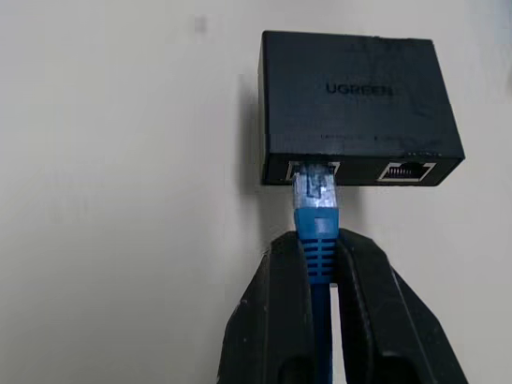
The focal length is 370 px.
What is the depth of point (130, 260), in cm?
11.6
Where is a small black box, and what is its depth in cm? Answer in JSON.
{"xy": [358, 103], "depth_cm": 10.2}
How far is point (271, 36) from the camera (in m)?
0.109
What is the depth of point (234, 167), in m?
0.141
